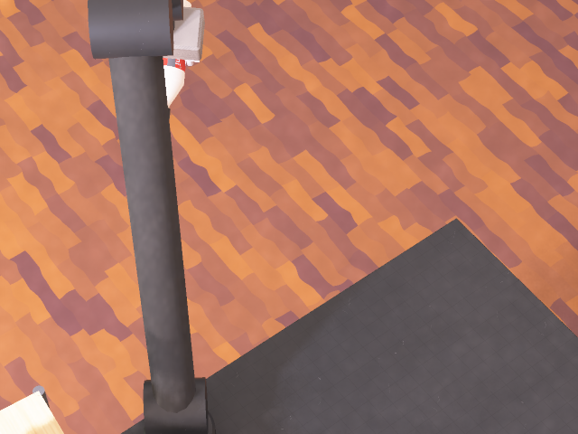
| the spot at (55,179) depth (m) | 3.42 |
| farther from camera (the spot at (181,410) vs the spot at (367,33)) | spot at (367,33) |
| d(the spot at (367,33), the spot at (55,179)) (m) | 0.85 |
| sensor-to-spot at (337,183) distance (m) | 3.41 |
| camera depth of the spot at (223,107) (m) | 3.54 |
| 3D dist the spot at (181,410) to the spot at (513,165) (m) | 1.69 |
